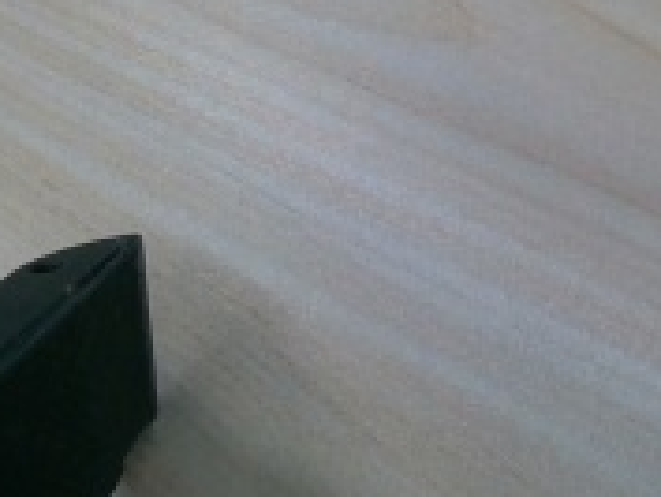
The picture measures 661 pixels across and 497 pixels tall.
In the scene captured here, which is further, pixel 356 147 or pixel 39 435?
pixel 356 147

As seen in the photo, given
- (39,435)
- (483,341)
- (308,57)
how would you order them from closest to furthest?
(39,435) → (483,341) → (308,57)

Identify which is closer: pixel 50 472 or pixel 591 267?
pixel 50 472

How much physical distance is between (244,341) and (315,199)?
0.022m

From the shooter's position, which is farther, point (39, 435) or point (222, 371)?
point (222, 371)

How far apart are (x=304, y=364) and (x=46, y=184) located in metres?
0.045

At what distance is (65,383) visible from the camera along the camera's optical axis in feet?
0.240

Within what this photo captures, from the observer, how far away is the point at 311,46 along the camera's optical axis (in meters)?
0.124

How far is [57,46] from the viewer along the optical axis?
129 mm

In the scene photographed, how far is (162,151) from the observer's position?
0.119 m

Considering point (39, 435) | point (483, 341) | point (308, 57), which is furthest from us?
point (308, 57)

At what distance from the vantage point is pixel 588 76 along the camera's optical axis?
11.6 centimetres

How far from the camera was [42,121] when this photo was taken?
123mm

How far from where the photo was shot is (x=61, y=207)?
11.7cm

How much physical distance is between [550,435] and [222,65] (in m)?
0.071

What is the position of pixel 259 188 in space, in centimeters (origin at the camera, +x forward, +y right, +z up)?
(11.4, -0.9, 0.8)

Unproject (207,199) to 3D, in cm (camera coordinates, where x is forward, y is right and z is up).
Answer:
(11.5, -1.6, 0.7)

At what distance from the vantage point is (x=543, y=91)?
11.6 centimetres

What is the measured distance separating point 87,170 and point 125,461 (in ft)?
0.136

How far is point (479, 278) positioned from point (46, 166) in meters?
0.063

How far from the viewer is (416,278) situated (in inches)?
4.17

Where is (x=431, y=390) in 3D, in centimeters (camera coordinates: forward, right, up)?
(10.0, 1.3, -1.7)

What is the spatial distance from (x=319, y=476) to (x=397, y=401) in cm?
1.3
